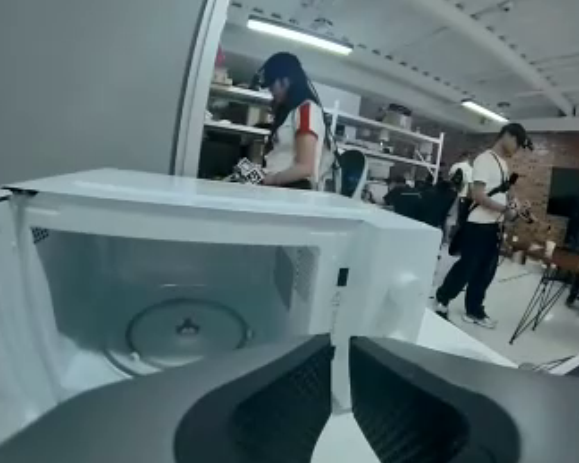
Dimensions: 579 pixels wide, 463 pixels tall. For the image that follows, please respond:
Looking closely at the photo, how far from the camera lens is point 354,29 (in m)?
2.588

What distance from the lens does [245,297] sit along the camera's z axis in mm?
498

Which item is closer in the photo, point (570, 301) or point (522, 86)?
point (570, 301)

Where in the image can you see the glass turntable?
[184, 326]

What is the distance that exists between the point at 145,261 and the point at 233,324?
0.184m

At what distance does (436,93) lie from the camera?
3254 millimetres

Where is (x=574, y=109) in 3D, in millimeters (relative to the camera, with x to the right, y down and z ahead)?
(4016, -1680, 2277)

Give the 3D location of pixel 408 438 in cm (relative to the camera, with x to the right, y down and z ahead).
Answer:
(3.4, 6.7, 7.0)

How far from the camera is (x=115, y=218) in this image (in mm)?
220

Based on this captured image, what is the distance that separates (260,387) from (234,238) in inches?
7.44

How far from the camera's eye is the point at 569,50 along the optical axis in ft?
4.791

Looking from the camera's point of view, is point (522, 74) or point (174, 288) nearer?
point (174, 288)

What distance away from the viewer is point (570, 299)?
6.413 feet

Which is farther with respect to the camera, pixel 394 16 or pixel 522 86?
pixel 522 86

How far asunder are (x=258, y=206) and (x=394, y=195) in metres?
2.703

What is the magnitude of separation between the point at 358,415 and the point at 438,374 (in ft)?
0.176

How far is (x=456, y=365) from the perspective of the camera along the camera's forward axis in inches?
2.73

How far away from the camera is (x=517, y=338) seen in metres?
1.619
